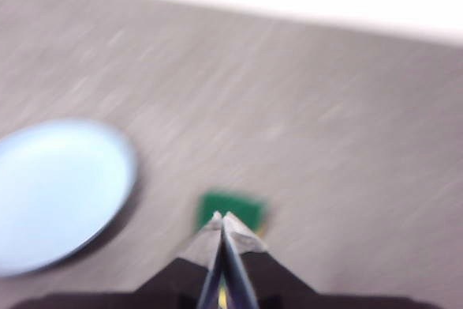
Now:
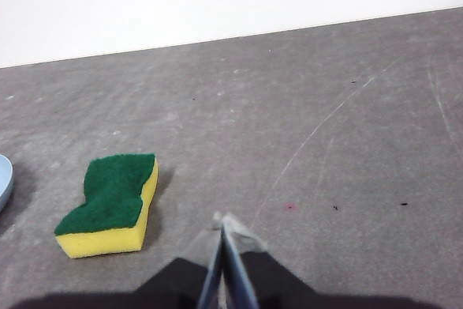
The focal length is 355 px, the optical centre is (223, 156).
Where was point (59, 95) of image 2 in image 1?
[164, 56]
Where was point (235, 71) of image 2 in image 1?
[348, 80]
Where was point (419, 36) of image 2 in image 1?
out of view
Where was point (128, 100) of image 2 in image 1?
[235, 88]
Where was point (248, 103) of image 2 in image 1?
[359, 134]
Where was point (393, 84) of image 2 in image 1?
out of view
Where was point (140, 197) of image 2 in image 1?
hidden
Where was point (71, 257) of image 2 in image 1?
hidden
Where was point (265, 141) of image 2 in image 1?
[374, 196]
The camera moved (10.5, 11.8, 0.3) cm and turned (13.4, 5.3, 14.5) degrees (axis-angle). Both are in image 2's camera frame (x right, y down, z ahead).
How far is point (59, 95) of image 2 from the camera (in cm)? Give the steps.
Same point in image 1: (164, 56)
Lens distortion: small
Without the rotation = (164, 56) rotated by (-13.4, -5.3, -14.5) degrees = (120, 161)
Shift in y = 161 - 95 = 66 px
Pixels from centre = 161 - 156 = 5 px
Depth = (focal length × move down - pixels from centre × move ahead) / shift = (355 × 11.8 - 5 × 0.3) / 66 = (4189 - 1.5) / 66 = 4187.5 / 66 = 63.4 cm
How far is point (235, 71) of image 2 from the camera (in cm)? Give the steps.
Same point in image 1: (348, 80)
Lens distortion: small
Without the rotation = (348, 80) rotated by (-13.4, -5.3, -14.5) degrees = (298, 141)
Shift in y = 141 - 71 = 70 px
Pixels from centre = 141 - 156 = -15 px
Depth = (focal length × move down - pixels from centre × move ahead) / shift = (355 × 11.8 - (-15) × 0.3) / 70 = (4189 - (-4.5)) / 70 = 4193.5 / 70 = 59.9 cm
